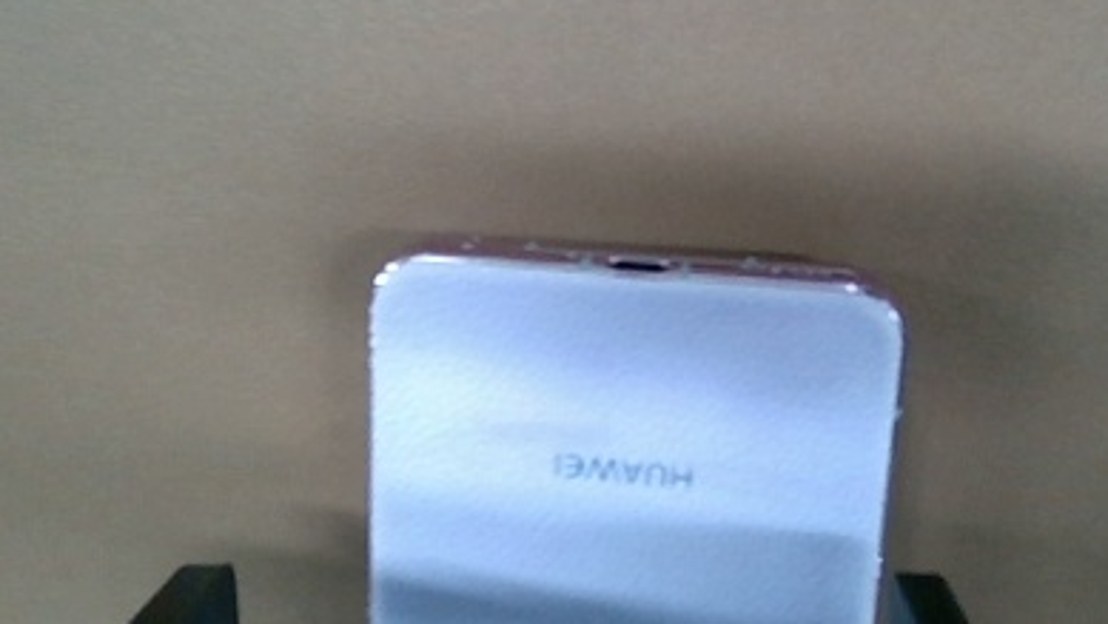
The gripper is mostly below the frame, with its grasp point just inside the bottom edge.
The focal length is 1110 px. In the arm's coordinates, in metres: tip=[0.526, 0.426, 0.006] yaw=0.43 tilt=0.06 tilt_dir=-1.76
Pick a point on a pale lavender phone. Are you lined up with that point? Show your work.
Pale lavender phone: pixel (633, 537)
Spot straight below the gripper: (572, 599)
Error right in the image: about 0.009 m
Error up in the image: about 0.015 m
Image right, in the arm's axes = (cos(yaw), sin(yaw)) = (cos(0.43), sin(0.43)) = (0.909, 0.417)
Image up, in the arm's axes = (-sin(yaw), cos(yaw)) = (-0.417, 0.909)
Move = error right * image right + error up * image up = 0.009 * (0.909, 0.417) + 0.015 * (-0.417, 0.909) = (0.002, 0.017) m
Goal = tip + move = (0.526, 0.426) + (0.002, 0.017) = (0.528, 0.443) m
Distance to move = sqrt(0.002^2 + 0.017^2) = 0.017 m
Lined up (within 0.02 m)? 0.017 < 0.02, so yes
